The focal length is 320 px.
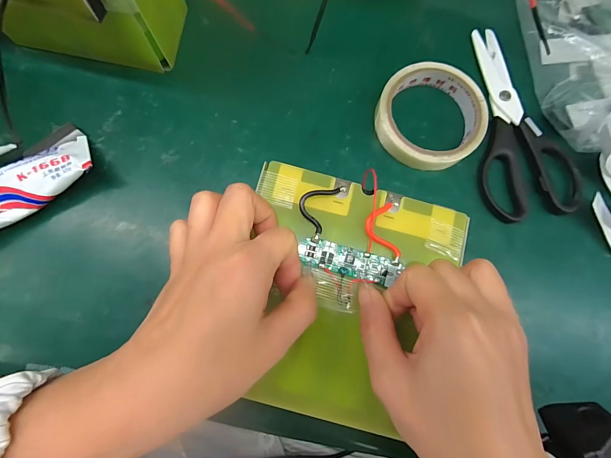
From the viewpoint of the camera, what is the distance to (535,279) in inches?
11.25

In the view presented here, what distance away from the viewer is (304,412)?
181 millimetres

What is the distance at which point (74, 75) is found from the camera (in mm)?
291

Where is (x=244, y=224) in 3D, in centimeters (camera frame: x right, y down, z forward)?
(-3.3, -0.3, 16.9)

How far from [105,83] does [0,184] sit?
0.122 meters

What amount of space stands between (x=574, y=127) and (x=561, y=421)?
24.7cm

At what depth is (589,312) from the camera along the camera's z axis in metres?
0.277

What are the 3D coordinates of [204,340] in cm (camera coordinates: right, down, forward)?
(-4.3, 4.7, 13.4)

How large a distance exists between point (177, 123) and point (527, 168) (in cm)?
32.0

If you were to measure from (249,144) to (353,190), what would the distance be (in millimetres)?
125

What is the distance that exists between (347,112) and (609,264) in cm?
27.3

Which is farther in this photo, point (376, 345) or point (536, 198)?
point (536, 198)

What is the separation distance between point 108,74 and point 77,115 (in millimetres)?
48

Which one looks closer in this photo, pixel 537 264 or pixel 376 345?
pixel 376 345

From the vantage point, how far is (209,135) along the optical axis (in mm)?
284

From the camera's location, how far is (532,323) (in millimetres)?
282

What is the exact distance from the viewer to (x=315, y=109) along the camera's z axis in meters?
0.292

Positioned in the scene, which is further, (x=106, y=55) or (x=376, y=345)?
(x=106, y=55)

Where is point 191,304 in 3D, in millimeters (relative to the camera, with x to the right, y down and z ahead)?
(-51, 33, 140)

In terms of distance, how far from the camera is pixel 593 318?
0.276 m

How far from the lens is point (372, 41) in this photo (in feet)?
0.995
